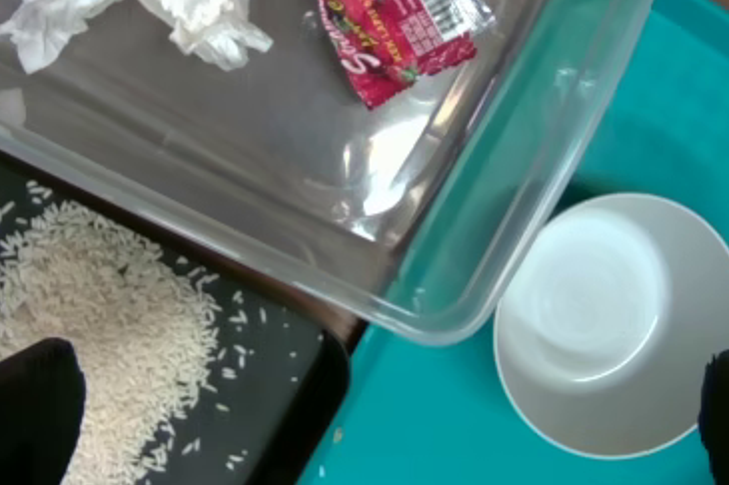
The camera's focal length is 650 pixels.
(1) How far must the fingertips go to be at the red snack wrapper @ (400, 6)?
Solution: Approx. 210 mm
